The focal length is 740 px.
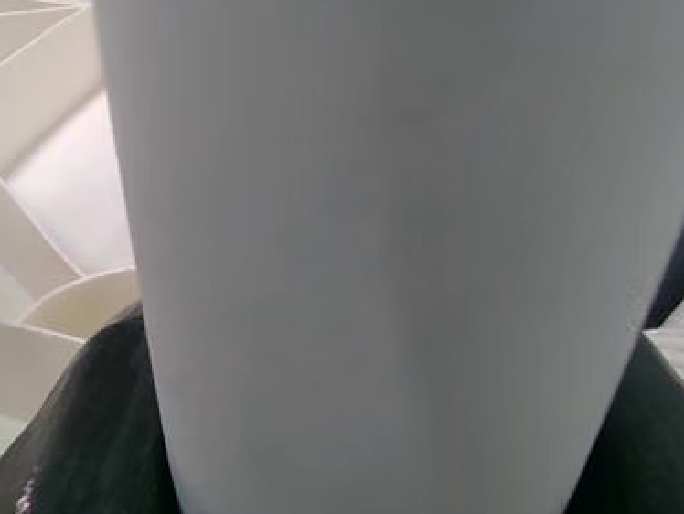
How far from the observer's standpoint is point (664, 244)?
5.9cm

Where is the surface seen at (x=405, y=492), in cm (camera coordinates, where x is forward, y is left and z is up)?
(5.5, -0.5, -1.7)

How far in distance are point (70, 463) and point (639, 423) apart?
0.149 ft

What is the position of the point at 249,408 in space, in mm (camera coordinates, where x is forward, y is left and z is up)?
(55, 7, -11)

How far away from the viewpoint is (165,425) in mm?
61

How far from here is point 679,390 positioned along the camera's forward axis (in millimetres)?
64

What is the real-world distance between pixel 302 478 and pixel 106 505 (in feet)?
0.048

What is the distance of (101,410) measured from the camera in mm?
60

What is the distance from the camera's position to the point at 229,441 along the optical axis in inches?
2.23

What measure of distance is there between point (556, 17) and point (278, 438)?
35 millimetres

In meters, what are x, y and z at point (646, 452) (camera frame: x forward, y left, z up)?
(0.060, -0.024, -0.015)

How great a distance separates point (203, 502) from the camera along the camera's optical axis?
0.060 m

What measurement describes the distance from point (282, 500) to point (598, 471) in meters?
0.026

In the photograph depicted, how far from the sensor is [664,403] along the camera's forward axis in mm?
63

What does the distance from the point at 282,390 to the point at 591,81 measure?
0.031 metres

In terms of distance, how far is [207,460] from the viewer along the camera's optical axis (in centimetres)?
5.8

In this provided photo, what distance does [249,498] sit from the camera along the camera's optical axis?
2.27 inches
